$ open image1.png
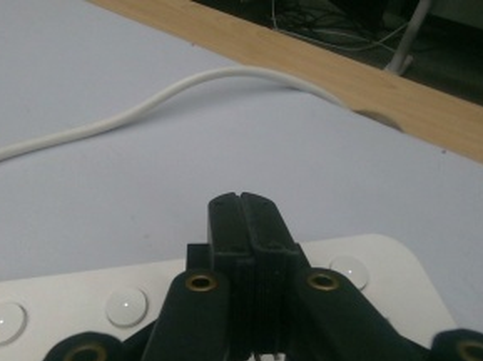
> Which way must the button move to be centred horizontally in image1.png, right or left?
right
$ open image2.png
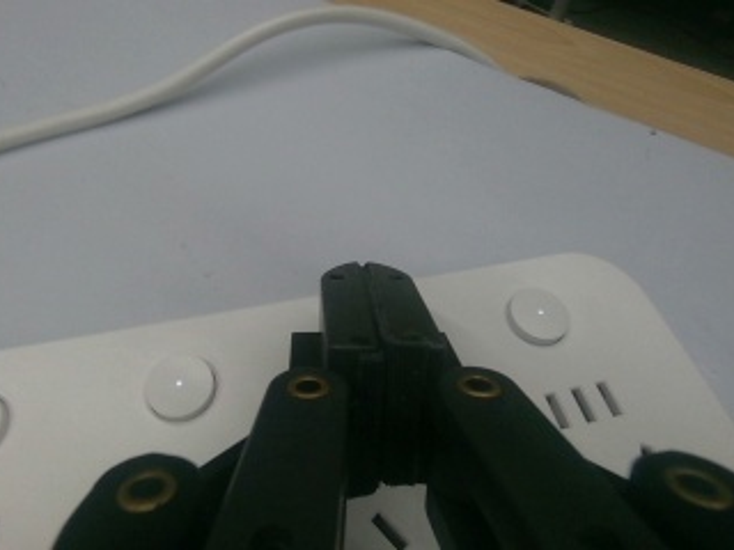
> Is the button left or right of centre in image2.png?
right
